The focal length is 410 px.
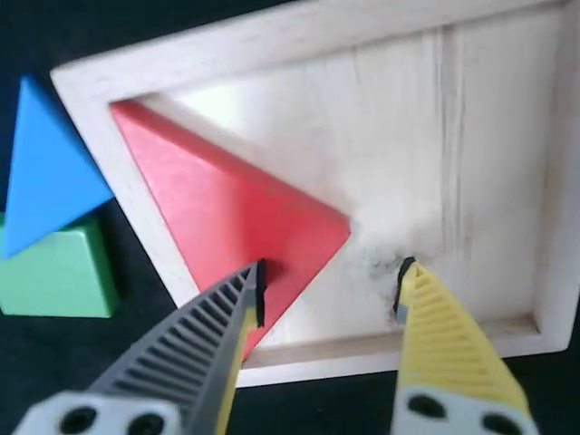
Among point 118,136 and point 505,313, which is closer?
point 118,136

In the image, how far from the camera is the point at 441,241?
11.3 centimetres

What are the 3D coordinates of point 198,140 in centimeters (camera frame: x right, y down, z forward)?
(-2.0, -1.7, 9.9)

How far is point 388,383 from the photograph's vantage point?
0.150m

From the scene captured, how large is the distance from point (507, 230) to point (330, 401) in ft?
0.304

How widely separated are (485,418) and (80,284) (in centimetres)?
10.2

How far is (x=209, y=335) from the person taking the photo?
96mm

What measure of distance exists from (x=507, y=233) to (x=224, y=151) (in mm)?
78

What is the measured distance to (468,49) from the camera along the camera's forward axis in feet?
0.282

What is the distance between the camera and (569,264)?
0.115m

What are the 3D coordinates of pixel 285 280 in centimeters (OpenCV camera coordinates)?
(0.2, 2.0, 11.8)

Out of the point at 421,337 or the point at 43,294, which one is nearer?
the point at 421,337

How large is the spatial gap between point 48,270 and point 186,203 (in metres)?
0.044

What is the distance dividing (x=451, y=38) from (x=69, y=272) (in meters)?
0.110

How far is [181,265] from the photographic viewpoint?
117mm

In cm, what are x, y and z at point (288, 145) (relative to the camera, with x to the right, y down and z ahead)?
(0.2, -1.6, 10.0)

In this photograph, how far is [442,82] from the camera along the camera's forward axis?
9.0 centimetres

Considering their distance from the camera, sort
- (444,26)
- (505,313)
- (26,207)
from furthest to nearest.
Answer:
(505,313)
(26,207)
(444,26)

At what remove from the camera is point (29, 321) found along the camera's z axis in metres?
0.140

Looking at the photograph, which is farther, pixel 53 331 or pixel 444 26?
pixel 53 331

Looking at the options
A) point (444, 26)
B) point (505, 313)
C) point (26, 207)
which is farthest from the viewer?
point (505, 313)

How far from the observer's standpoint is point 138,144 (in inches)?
3.76

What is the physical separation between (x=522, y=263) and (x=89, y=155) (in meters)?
0.119
